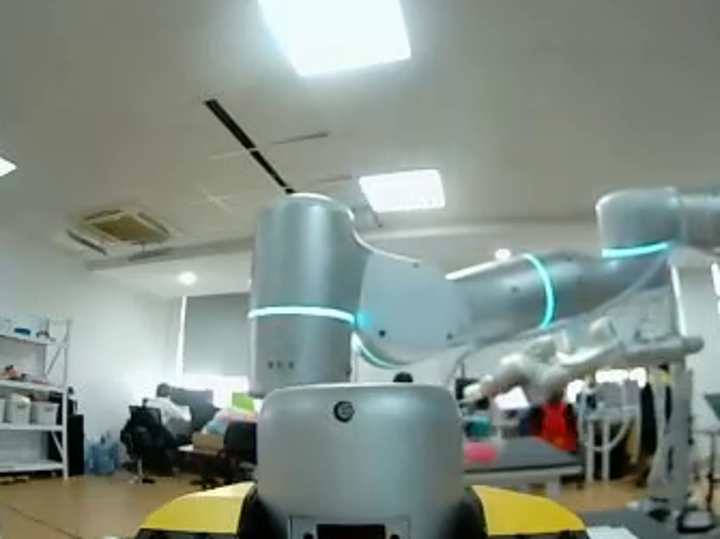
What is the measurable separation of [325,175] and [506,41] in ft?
5.754

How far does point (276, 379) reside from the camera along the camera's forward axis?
0.373 meters

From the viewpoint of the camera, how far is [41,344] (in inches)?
162.88

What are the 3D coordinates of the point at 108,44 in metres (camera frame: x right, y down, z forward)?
(-1.300, -1.185, 1.887)

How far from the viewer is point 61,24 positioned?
5.485 ft

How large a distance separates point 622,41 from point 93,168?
360.2cm

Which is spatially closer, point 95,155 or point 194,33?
point 194,33

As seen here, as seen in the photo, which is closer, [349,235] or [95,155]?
[349,235]

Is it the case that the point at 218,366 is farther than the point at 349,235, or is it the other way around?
the point at 218,366

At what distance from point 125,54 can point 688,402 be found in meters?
3.428

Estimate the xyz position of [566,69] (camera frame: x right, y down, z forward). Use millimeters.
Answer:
(1127, -1124, 2164)

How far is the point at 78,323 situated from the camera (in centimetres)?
460.8

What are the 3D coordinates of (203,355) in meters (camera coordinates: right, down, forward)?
(-1.935, 1.040, 5.300)

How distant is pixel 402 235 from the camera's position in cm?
424.6

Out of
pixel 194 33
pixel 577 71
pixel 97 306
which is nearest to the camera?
pixel 194 33

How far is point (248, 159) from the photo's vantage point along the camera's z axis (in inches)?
122.82

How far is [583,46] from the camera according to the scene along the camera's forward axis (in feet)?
6.442

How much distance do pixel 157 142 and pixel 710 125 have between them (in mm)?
3822

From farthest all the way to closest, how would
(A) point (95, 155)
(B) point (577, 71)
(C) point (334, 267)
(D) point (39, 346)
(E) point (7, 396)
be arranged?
(D) point (39, 346) → (E) point (7, 396) → (A) point (95, 155) → (B) point (577, 71) → (C) point (334, 267)

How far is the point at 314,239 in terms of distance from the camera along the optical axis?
0.406m

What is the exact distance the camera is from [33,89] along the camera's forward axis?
2.065 m

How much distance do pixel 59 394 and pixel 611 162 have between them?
5725 millimetres

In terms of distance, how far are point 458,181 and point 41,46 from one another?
9.991 feet
